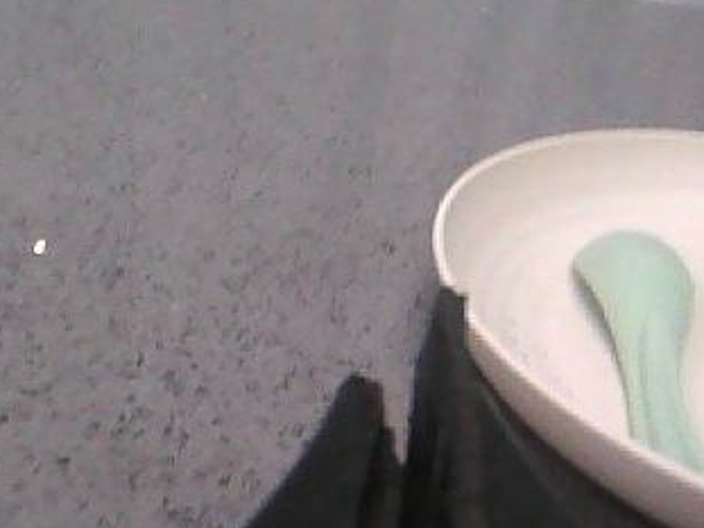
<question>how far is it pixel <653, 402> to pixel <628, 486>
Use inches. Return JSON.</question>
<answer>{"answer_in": 1.8}</answer>
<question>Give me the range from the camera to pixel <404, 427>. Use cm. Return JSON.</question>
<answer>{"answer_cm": 28.2}</answer>
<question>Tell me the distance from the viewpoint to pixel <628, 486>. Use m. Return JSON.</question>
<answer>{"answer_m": 0.242}</answer>
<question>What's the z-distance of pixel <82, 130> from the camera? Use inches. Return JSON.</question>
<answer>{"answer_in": 16.9}</answer>
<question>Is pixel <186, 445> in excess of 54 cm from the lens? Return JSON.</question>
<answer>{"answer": false}</answer>
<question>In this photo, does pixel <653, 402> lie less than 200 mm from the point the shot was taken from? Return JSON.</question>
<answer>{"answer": false}</answer>
